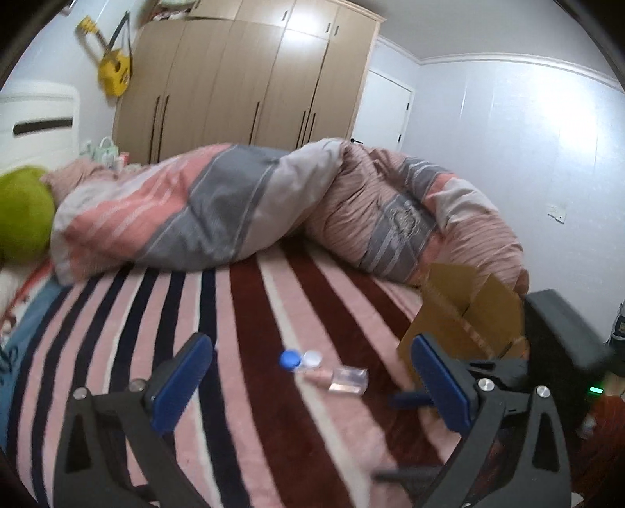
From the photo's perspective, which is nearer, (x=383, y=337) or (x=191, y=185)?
(x=383, y=337)

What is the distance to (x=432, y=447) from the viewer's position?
0.23 m

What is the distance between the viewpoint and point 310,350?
14.66 inches

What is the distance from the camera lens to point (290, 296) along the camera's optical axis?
501mm

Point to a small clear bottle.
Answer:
(346, 380)

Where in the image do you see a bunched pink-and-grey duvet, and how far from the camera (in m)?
(242, 211), 0.518 m

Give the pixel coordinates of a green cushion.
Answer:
(22, 211)

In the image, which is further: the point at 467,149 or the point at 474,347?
the point at 467,149

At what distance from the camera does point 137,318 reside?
0.33 m

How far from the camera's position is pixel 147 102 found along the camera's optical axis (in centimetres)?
126.2

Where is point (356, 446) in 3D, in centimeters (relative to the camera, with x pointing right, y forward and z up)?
(5.7, 23.3, -22.6)

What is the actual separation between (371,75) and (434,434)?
3.12 meters

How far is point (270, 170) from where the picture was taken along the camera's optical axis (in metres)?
0.52

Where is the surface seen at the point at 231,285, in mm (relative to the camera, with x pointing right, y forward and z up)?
(-172, 495, -43)

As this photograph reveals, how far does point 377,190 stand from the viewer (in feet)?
2.21

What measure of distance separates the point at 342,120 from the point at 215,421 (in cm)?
230.1

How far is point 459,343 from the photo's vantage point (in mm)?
263

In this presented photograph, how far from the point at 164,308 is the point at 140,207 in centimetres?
24.0

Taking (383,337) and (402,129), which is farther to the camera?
(402,129)

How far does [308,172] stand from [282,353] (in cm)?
39.8

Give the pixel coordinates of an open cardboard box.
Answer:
(471,317)
